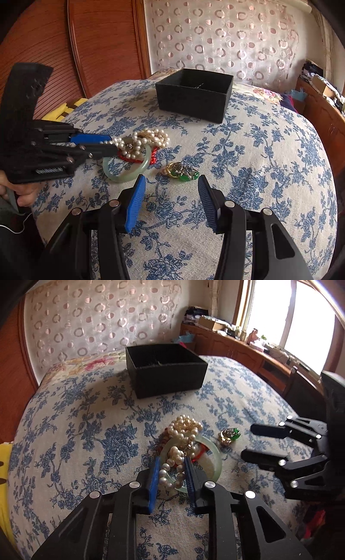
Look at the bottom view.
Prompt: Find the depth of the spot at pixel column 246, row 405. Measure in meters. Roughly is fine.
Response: 0.24m

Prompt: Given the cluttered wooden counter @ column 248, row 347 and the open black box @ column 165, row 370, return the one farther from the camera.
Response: the cluttered wooden counter

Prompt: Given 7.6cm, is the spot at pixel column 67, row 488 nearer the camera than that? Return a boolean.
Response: false

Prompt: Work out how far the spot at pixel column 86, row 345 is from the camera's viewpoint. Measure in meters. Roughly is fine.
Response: 1.35m

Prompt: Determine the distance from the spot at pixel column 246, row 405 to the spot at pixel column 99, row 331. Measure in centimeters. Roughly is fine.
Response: 205cm

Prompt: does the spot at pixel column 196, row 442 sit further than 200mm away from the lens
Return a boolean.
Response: false

